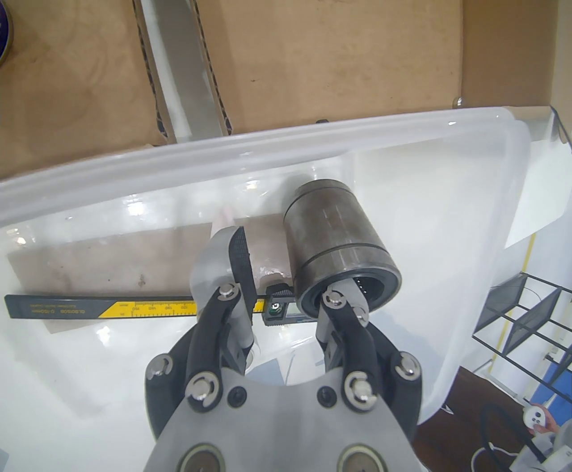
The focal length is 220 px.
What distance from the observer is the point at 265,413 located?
0.181 feet

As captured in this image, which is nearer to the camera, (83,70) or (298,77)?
(83,70)

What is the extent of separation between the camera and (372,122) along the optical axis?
0.187ft

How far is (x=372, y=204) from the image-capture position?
0.184 meters

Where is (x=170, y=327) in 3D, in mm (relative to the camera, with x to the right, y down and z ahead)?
(-86, 63, 161)

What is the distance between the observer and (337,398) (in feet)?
0.189

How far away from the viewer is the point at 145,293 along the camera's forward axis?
0.473 ft

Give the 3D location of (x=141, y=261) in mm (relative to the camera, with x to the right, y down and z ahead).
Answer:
(-92, 11, 137)

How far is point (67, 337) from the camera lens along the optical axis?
0.451 feet

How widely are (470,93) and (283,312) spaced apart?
236mm

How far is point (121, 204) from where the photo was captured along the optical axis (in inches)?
4.80

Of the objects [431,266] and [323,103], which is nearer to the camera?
[323,103]

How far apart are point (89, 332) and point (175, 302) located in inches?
2.55

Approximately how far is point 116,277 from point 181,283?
40 mm

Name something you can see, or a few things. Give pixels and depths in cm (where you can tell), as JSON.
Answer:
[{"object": "hollow bore", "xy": [338, 240], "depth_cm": 10.1}, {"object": "clear plastic bin", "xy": [402, 134]}]

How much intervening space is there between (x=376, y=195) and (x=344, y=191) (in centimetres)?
6.6

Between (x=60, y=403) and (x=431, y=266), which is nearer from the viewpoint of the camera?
(x=60, y=403)

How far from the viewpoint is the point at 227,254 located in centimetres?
10.8
